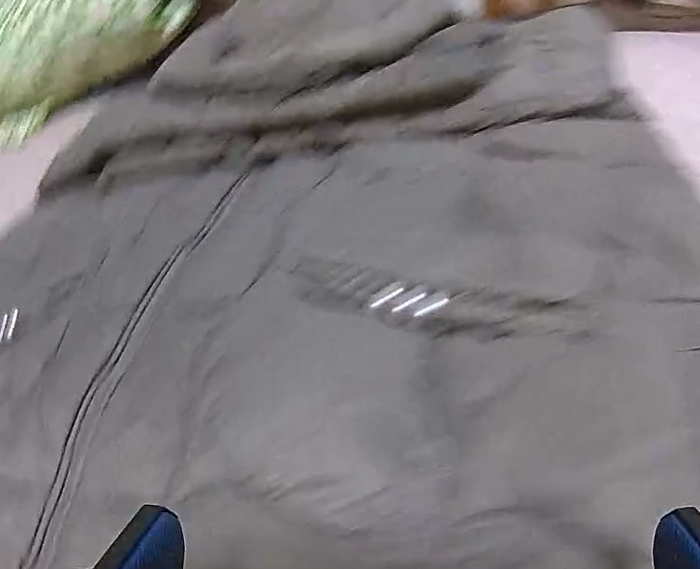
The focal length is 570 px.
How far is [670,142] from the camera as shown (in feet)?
1.115

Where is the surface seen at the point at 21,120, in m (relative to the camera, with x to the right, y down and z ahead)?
(-0.562, -0.288, 0.827)

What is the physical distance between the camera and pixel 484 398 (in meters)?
0.174

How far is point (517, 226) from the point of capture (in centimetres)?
23.5

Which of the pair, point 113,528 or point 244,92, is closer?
point 113,528

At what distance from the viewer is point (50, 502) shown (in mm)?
187

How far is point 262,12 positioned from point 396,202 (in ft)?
0.927

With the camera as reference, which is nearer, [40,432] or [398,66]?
[40,432]

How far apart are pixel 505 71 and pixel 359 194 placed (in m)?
0.154

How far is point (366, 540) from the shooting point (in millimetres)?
146

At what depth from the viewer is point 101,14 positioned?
2.225 ft

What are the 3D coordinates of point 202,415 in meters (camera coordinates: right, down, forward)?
(-0.054, 0.046, 0.198)

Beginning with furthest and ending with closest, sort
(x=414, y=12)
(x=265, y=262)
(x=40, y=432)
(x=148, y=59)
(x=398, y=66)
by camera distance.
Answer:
(x=148, y=59) > (x=414, y=12) > (x=398, y=66) > (x=265, y=262) > (x=40, y=432)

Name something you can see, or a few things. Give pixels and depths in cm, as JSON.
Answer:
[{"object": "jacket", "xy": [335, 354], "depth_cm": 20.5}]

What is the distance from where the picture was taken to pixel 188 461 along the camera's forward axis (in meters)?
0.185

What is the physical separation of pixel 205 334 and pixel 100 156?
28.2cm

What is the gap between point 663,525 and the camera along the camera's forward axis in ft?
0.284

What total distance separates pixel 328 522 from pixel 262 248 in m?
0.153
